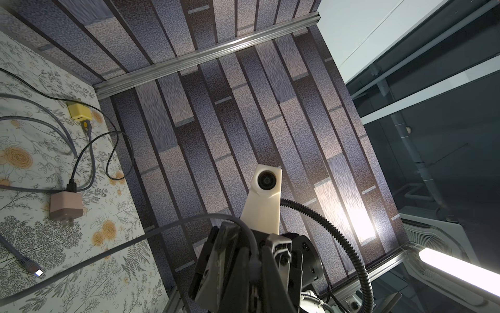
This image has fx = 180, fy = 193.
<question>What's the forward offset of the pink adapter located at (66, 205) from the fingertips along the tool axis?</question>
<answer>19.0 centimeters</answer>
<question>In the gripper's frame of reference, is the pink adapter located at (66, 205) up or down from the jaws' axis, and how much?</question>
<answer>down by 13.7 centimeters</answer>
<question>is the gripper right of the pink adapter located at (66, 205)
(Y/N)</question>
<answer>Y</answer>
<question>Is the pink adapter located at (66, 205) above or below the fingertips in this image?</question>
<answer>above</answer>
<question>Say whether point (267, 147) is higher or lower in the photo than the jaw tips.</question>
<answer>higher</answer>
